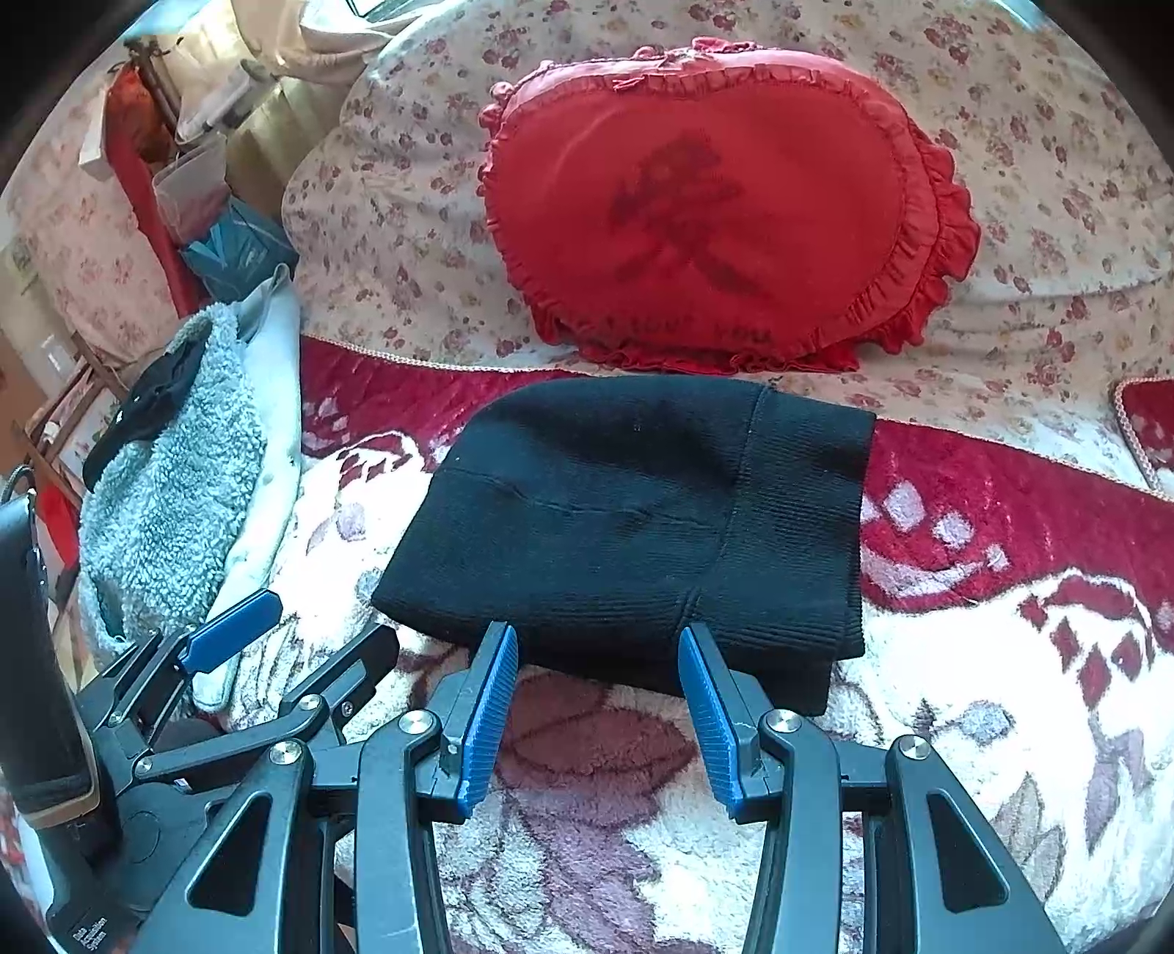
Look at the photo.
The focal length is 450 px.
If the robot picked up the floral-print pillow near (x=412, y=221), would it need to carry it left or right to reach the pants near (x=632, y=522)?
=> right
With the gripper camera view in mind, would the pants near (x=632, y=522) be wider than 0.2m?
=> no
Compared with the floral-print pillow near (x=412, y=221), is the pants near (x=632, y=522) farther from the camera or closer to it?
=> closer
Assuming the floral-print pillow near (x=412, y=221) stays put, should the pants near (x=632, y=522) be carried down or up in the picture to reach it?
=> up
